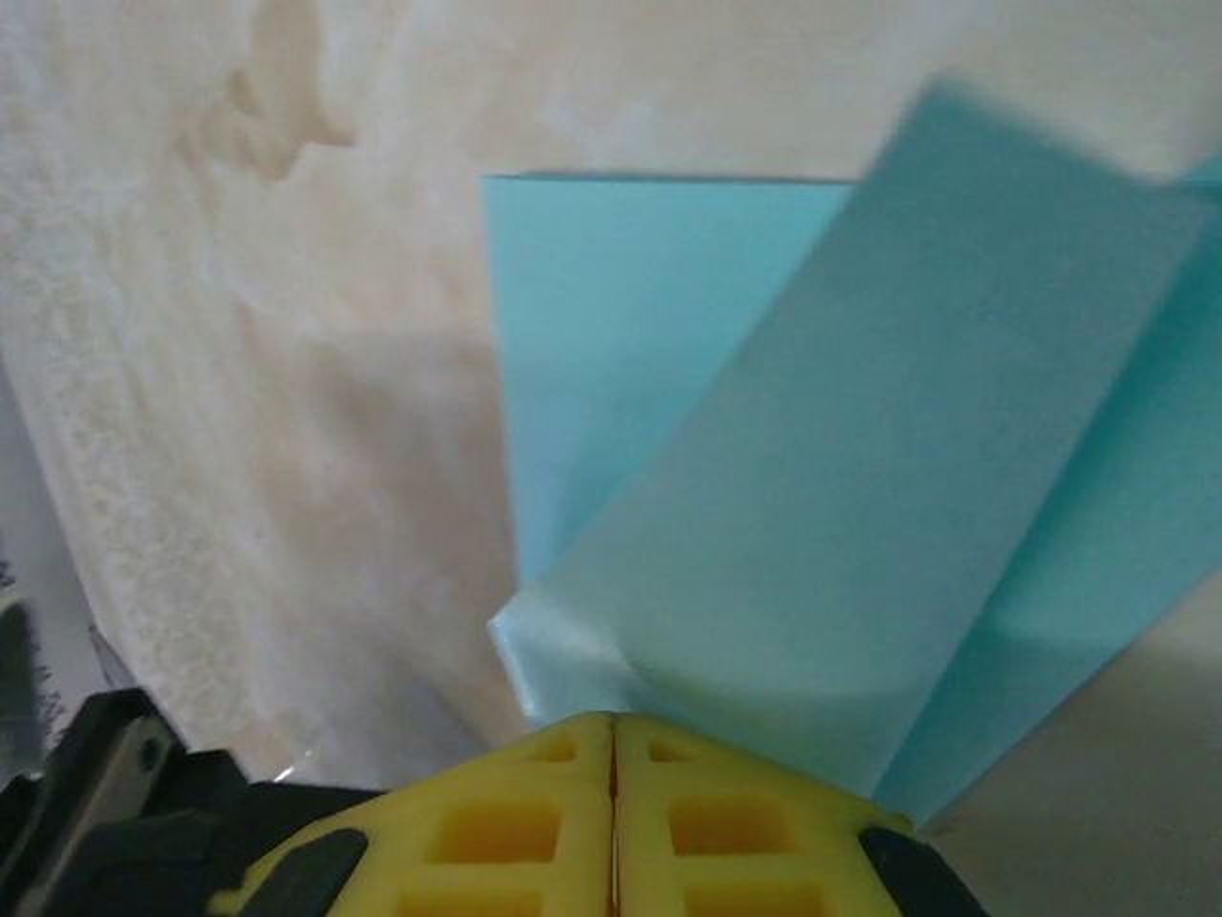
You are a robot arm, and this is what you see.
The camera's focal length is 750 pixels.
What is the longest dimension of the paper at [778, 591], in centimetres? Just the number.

6.3

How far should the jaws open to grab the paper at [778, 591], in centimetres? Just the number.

3.0

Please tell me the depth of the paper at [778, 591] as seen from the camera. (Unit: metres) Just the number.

0.073

